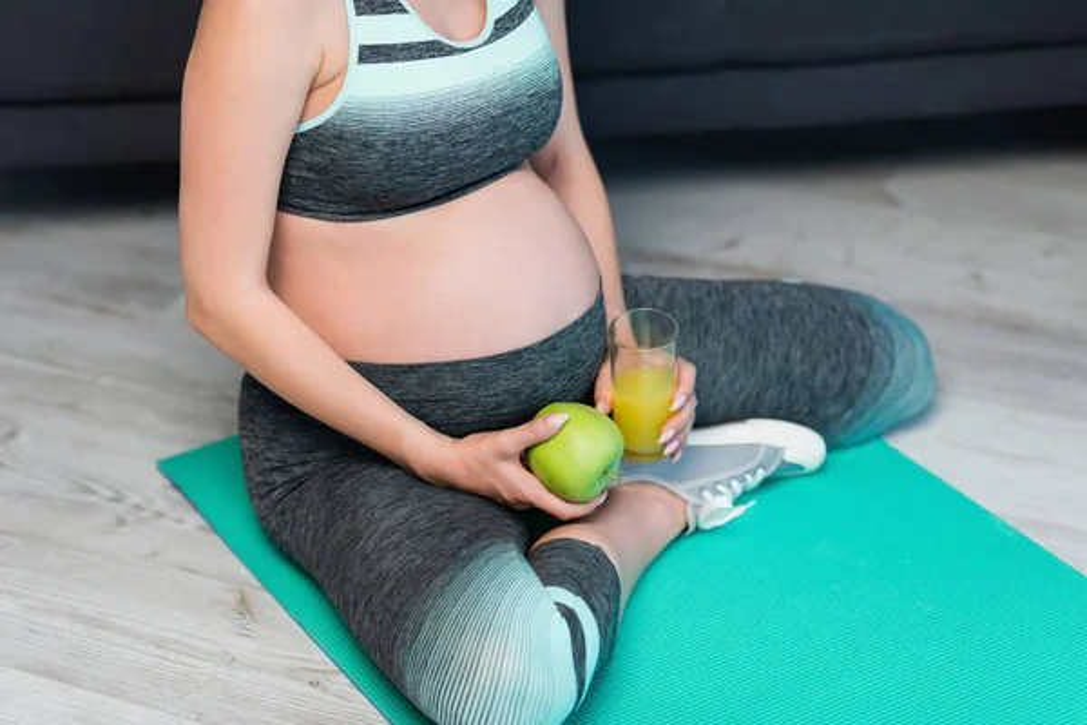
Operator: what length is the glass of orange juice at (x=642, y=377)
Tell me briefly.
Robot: Along its longest axis, the glass of orange juice at (x=642, y=377) measures 0.14 metres.
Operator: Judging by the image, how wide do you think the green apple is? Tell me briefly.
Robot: The real-world width of the green apple is close to 0.08 metres.
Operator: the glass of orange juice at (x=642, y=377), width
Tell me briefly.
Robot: Measured across, the glass of orange juice at (x=642, y=377) comes to 0.06 metres.
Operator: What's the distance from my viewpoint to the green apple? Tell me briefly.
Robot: The distance between the lens and the green apple is 1.74 metres.
